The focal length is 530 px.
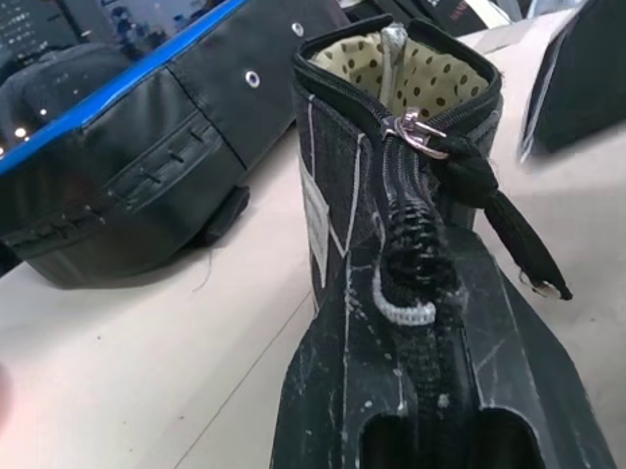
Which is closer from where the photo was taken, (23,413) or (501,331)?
(501,331)

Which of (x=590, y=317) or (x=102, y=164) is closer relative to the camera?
(x=590, y=317)

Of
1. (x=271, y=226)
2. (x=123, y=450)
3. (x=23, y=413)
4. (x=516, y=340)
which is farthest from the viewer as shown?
(x=271, y=226)

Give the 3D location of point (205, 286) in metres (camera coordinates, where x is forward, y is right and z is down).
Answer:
(0.369, -0.072, 0.035)

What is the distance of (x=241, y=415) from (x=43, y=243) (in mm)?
284

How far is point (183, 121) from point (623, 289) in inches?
12.11

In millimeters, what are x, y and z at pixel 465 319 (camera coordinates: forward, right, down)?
(63, 18, 10)

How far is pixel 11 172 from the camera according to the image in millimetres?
387

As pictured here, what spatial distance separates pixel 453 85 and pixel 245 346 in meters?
0.180

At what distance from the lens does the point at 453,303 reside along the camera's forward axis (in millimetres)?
65

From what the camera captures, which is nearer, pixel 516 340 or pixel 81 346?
pixel 516 340

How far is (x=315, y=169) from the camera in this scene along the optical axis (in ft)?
0.485

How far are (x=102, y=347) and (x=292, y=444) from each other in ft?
1.115

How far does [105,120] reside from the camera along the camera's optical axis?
355 mm

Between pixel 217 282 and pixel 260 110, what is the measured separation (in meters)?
0.162

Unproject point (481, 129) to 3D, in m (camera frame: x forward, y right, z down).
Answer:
(0.117, 0.038, -0.024)

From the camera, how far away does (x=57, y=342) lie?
404mm

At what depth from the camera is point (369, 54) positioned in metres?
0.189

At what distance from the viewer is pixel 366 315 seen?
0.220ft

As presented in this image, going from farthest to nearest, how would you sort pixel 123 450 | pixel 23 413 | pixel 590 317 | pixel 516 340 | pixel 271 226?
pixel 271 226
pixel 23 413
pixel 123 450
pixel 590 317
pixel 516 340

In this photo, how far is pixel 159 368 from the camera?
308 mm

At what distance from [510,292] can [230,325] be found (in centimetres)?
25.9

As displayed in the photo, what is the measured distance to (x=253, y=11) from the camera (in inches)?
18.30
